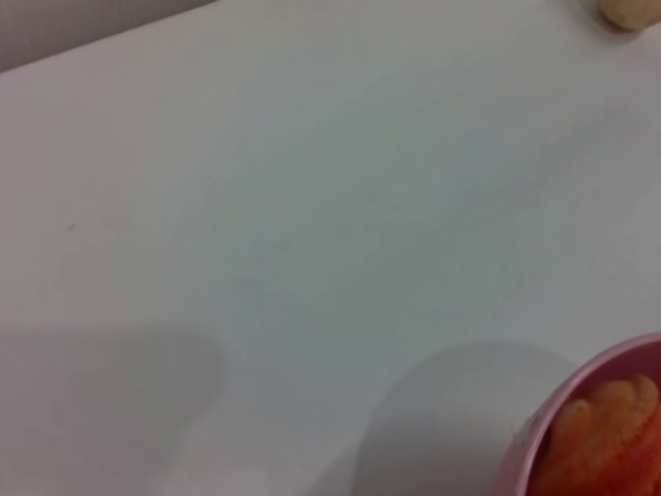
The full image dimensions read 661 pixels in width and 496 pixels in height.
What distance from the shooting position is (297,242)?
277 mm

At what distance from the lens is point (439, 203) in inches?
12.14

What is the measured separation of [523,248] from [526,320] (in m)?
0.04

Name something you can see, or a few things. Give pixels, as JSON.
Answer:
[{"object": "bread", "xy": [604, 433]}]

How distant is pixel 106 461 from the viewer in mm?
213

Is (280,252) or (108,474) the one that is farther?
(280,252)

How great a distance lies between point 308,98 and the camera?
12.72 inches

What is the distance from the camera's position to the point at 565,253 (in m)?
0.31

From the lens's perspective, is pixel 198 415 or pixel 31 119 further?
pixel 31 119

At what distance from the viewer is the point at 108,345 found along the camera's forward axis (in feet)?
0.77

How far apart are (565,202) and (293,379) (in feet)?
0.58

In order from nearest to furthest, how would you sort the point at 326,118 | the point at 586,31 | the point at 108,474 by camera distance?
the point at 108,474 → the point at 326,118 → the point at 586,31

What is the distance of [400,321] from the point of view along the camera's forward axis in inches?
10.58

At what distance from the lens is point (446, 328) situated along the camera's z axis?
273 mm

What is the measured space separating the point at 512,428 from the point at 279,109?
0.600ft

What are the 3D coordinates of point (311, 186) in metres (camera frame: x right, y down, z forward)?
(-0.006, -0.030, 0.294)

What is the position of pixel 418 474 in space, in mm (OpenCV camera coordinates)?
(36, 84, 237)

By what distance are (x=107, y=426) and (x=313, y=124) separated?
0.561 ft
